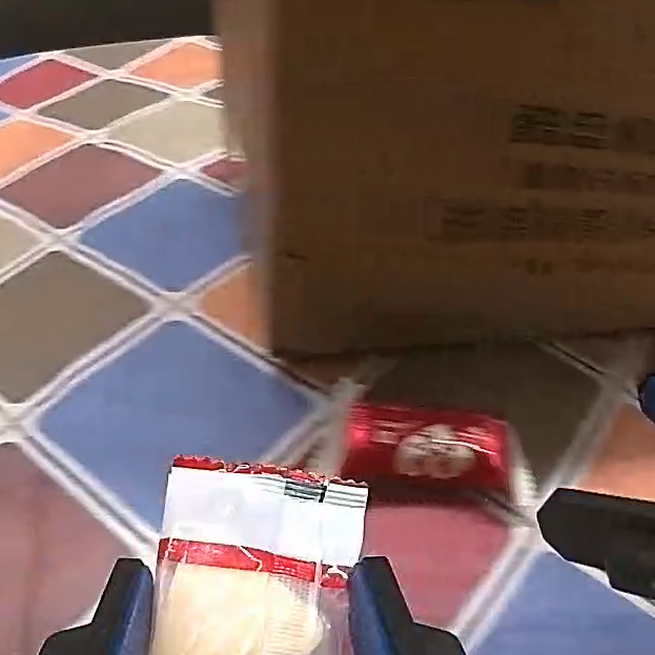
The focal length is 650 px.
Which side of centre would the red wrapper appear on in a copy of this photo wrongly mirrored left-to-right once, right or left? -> left
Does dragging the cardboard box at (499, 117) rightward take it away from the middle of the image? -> yes
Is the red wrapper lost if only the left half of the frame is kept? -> yes
